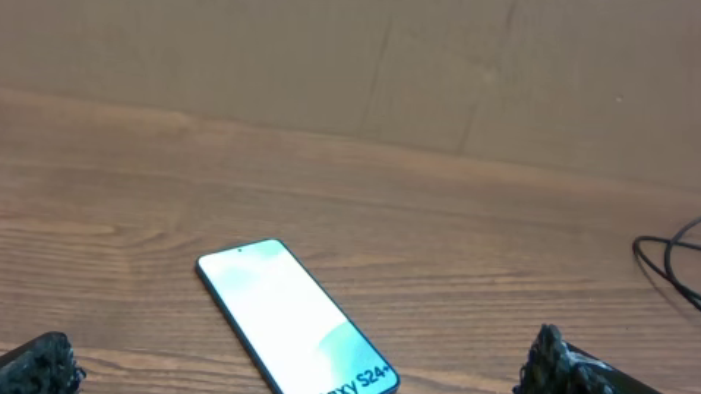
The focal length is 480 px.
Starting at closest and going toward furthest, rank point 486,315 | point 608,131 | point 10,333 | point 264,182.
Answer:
1. point 10,333
2. point 486,315
3. point 264,182
4. point 608,131

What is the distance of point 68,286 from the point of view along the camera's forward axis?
11.92 inches

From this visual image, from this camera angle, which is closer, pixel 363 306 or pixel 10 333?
pixel 10 333

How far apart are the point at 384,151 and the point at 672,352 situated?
1.152 ft

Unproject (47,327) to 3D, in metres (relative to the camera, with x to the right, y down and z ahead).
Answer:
(-0.184, 0.079, 0.273)

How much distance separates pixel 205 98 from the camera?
55.9 centimetres

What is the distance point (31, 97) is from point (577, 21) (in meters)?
0.652

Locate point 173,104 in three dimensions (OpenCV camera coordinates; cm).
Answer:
(-21.4, -11.1, 55.5)

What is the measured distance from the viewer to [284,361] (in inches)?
11.46

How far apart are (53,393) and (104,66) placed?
52.4cm

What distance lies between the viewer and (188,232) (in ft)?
1.259

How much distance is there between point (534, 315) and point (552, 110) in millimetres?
351

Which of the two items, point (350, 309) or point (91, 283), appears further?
point (350, 309)

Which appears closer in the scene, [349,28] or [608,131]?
[349,28]

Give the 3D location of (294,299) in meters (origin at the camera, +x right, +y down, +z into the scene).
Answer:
(-0.040, 0.073, 0.337)

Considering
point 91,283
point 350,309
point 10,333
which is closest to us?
point 10,333

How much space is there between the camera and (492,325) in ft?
1.241

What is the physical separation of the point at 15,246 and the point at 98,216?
6.5 cm

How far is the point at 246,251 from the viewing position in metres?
0.368

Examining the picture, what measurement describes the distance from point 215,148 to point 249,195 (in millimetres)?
98

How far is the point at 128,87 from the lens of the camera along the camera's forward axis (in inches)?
21.04

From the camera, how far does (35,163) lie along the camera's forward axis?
41.1cm

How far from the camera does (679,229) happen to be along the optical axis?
0.617 metres
